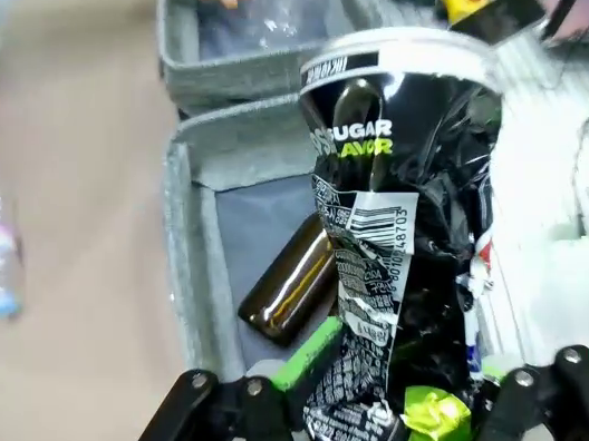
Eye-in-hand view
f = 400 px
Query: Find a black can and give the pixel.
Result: [398, 260]
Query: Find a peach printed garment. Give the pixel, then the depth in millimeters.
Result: I don't see a peach printed garment.
